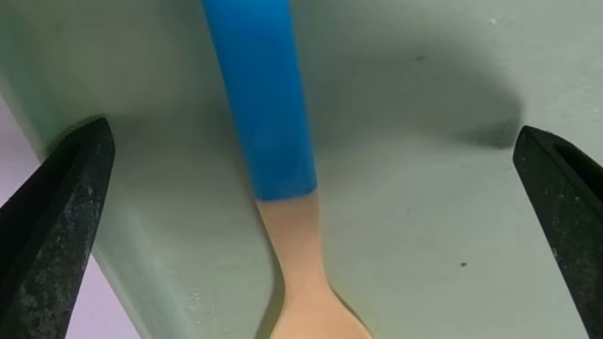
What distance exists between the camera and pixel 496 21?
0.111 metres

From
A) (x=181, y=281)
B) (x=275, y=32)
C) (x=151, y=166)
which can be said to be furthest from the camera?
(x=181, y=281)

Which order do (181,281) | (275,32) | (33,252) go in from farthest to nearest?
(181,281) → (275,32) → (33,252)

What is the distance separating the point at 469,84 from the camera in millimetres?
119

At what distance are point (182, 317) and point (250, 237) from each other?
0.121 feet

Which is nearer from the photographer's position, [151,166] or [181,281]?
[151,166]

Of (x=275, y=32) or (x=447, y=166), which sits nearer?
(x=275, y=32)

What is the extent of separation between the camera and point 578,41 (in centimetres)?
11.4

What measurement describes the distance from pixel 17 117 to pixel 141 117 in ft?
0.091

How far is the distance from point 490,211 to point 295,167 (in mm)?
51

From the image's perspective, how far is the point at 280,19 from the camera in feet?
0.342

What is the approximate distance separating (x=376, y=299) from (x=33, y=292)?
0.098m

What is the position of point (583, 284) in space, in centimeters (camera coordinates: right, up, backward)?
(5.0, -2.0, -10.1)

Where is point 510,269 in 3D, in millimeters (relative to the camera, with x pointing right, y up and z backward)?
(55, -26, -150)

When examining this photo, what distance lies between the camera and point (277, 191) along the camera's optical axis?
0.415ft

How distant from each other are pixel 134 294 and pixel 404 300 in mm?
75

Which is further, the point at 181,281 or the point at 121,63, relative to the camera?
the point at 181,281

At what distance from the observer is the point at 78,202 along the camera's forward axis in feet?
0.327

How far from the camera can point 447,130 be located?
0.125 meters

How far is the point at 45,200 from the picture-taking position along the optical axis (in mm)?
92

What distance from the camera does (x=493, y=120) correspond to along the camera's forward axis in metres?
0.124

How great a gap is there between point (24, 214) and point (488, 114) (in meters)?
0.095

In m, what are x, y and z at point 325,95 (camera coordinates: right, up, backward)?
(0.005, 0.016, -0.120)
